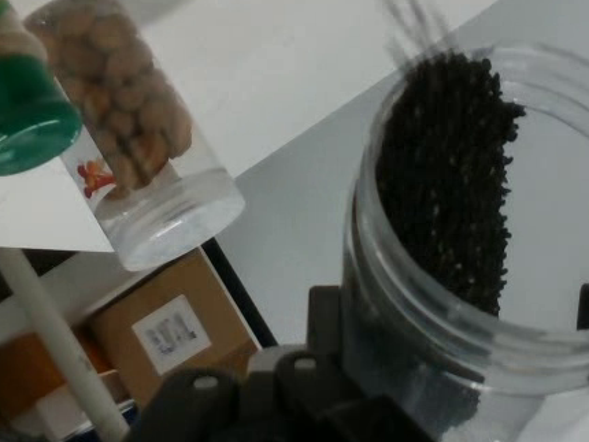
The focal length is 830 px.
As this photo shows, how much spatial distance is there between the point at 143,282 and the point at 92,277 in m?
0.181

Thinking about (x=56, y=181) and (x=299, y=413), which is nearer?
(x=299, y=413)

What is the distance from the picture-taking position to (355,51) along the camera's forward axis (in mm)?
666

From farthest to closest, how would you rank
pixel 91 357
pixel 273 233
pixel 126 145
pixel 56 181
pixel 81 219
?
pixel 91 357 > pixel 273 233 > pixel 81 219 > pixel 56 181 > pixel 126 145

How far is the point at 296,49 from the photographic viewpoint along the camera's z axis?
0.594m

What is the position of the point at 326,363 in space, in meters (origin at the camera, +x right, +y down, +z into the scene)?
(0.006, 0.025, 0.143)

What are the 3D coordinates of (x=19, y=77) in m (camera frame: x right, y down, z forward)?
(-0.082, -0.043, 0.256)

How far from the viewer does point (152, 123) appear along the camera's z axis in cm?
38.3

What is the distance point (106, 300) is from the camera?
53.39 inches

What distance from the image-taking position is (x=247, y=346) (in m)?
1.365

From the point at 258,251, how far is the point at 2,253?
0.346m

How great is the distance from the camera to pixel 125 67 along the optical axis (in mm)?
388

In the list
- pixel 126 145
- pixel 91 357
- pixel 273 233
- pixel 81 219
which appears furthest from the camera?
pixel 91 357

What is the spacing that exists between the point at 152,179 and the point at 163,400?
0.820 feet

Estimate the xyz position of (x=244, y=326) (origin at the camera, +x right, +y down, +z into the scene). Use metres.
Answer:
(-0.082, 0.175, 1.376)

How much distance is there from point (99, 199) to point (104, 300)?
100.4cm

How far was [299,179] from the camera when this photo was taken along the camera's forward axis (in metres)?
1.117

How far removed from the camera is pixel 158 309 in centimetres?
139.2

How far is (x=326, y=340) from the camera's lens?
0.159 metres

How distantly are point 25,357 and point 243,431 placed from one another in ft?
3.846

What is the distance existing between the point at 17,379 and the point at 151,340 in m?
0.233

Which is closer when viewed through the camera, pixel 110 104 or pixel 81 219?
pixel 110 104

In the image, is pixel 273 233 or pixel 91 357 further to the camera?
pixel 91 357
